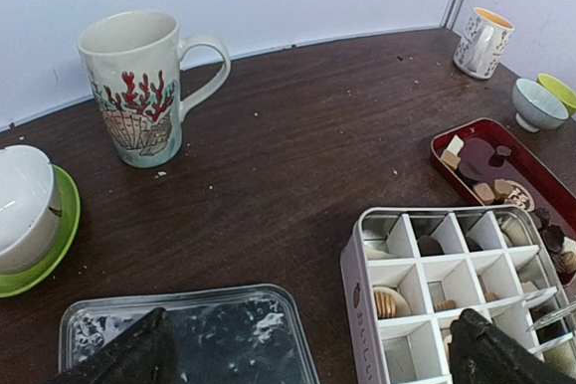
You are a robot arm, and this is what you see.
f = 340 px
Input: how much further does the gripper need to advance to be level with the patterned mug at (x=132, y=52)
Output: 16.9 centimeters or so.
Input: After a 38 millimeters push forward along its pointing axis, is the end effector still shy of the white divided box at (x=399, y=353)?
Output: Yes
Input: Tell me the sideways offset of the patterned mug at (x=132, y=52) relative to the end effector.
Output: 13.7 centimeters left or so.
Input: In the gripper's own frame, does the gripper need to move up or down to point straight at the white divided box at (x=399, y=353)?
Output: You'd move down.
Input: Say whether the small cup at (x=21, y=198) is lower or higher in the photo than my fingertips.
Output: The small cup at (x=21, y=198) is higher in the photo.
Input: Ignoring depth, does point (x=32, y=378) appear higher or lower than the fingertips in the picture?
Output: In the picture, point (x=32, y=378) appears lower than the fingertips.
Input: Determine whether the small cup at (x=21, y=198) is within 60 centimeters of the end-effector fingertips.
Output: Yes
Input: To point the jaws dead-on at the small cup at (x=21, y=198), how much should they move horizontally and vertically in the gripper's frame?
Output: You'd move 27.3 centimeters left and 4.2 centimeters down.
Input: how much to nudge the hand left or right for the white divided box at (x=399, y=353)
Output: 6.7 centimeters right, roughly.
